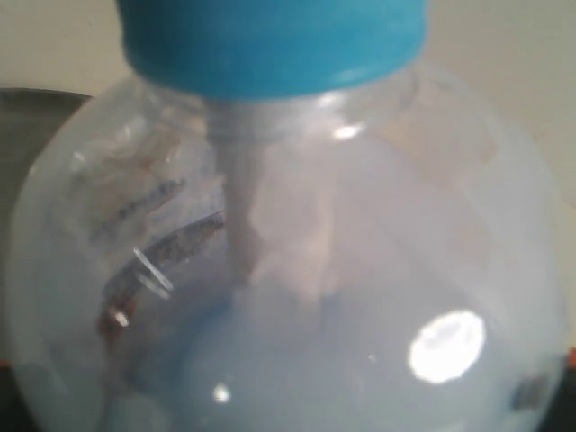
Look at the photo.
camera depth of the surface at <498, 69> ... 42.1 cm
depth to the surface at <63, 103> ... 33.0 cm
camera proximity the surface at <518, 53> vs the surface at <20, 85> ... the surface at <20, 85>
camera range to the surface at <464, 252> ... 35.5 cm
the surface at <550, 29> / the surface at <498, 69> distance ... 5.2 cm
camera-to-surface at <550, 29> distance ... 38.3 cm
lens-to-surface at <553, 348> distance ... 31.2 cm
